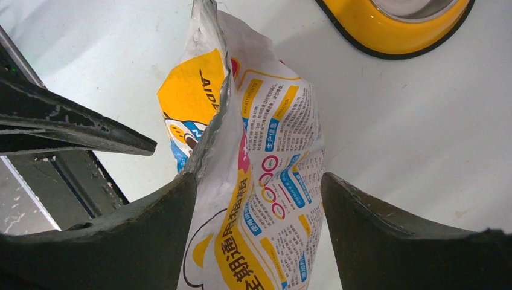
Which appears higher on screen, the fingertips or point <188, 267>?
The fingertips
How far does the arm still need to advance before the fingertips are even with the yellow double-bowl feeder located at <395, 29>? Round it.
~26 cm
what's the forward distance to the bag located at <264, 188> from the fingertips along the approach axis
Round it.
~5 cm
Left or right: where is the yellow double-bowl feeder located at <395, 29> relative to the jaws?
Right
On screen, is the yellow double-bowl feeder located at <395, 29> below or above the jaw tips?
Above
